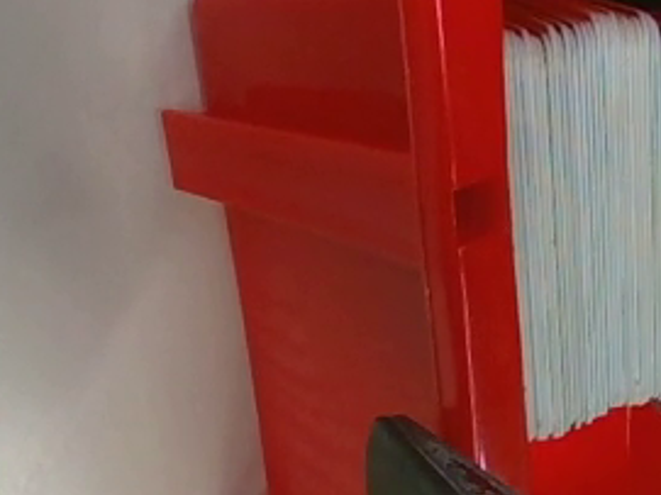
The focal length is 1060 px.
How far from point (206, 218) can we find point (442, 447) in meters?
0.08

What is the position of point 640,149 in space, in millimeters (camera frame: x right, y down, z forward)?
(38, -12, 142)

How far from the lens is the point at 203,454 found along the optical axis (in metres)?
0.20

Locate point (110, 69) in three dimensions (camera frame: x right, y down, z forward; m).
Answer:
(-0.038, -0.031, 0.179)

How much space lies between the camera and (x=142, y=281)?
190 mm

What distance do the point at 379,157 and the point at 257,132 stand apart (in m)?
0.03

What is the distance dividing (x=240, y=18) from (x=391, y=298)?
0.05 meters

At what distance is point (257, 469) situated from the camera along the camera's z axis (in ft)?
0.69

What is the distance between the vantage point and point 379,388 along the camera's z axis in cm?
16.2

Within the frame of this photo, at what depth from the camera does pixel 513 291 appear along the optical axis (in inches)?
5.20

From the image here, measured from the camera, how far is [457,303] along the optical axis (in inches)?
5.05

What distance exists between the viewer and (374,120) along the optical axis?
0.14 m

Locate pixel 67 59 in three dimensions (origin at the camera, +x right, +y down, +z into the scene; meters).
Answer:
(-0.045, -0.032, 0.175)

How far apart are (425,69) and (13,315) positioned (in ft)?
0.30

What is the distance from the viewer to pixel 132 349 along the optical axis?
191 millimetres

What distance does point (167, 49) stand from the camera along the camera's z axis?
0.605 feet
